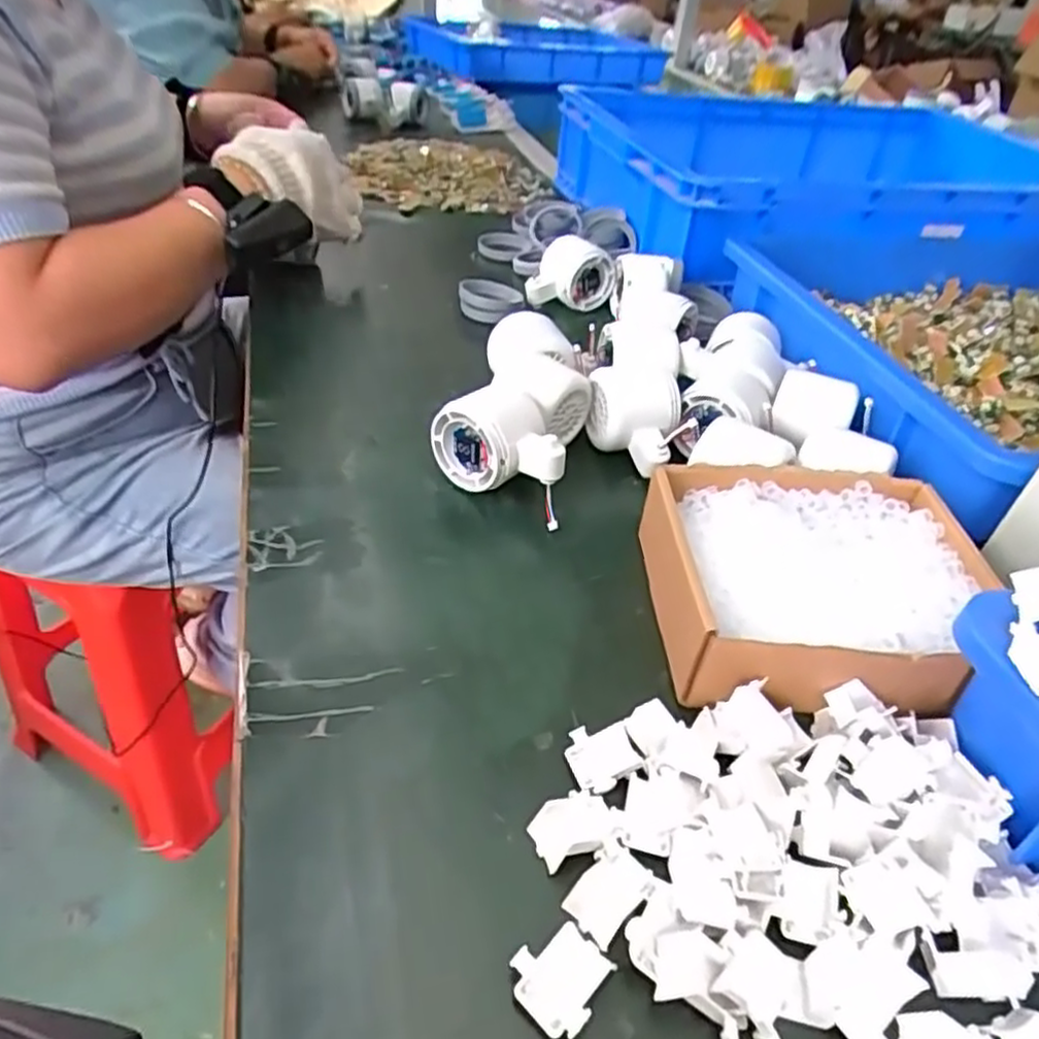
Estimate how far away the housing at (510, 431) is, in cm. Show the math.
Opposite edges: (539, 353), (474, 493)
Physical span ≈ 10.6 cm
Apparent span = √((539 − 474)² + (493 − 353)²) = 154 px
Focal length ≈ 730 px
Depth = focal length × physical span ÷ apparent span = 730 × 10.6 ÷ 154 = 50.2 cm
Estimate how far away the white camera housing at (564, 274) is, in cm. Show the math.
Opposite edges: (525, 282), (615, 281)
Physical span ≈ 8.6 cm
Apparent span = √((615 − 525)² + (282 − 281)²) = 90 px
Depth = focal length × physical span ÷ apparent span = 730 × 8.6 ÷ 90 = 69.8 cm
